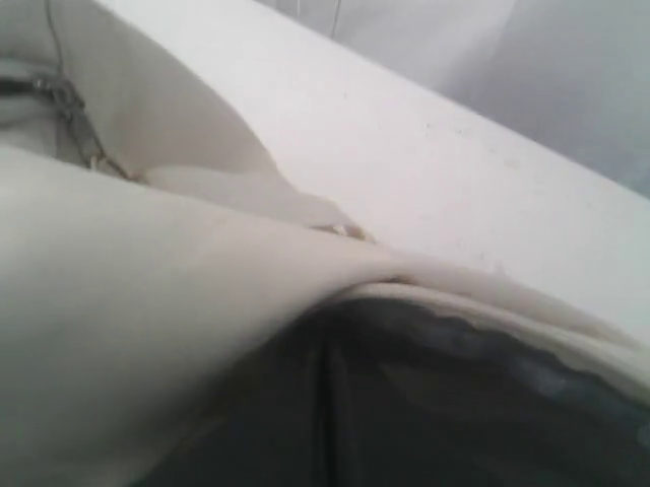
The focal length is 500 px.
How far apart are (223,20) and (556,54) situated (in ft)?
0.96

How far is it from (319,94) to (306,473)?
0.38 m

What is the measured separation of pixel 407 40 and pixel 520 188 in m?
0.20

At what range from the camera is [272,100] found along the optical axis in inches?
16.07

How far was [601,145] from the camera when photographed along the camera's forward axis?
1.544 feet

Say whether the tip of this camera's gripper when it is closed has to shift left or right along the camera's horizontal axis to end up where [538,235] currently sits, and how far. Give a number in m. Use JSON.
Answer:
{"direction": "right", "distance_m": 0.155}

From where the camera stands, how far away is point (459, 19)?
0.46 m

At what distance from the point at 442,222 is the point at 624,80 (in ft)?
0.70

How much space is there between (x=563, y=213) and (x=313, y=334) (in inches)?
12.94

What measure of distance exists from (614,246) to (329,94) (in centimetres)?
24.6

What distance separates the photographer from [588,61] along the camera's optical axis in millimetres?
424

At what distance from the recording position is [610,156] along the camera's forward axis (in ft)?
1.55

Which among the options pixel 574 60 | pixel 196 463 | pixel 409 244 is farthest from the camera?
pixel 574 60

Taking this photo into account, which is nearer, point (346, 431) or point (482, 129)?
point (346, 431)

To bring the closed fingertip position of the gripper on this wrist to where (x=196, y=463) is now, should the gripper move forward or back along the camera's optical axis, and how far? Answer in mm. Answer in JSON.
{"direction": "back", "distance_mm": 58}

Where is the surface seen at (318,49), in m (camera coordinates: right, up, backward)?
(-0.005, 0.155, -0.450)

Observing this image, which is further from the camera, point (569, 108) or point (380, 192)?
point (569, 108)

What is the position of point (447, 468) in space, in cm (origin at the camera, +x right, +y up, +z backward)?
(1.5, -3.1, -6.3)

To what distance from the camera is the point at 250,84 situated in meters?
0.42

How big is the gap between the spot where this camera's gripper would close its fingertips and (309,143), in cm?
28.3

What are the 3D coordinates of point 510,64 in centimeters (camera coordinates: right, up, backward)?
(17.1, 14.5, -46.3)

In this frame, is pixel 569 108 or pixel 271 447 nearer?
pixel 271 447

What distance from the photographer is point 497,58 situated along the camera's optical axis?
0.47 m

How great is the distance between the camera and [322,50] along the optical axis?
1.476ft

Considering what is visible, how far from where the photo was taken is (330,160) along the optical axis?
379 mm

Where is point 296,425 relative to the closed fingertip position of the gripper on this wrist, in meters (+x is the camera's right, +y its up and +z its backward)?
(-0.004, 0.002, 0.047)

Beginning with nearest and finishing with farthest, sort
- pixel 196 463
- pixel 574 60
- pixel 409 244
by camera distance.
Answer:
pixel 196 463 < pixel 409 244 < pixel 574 60
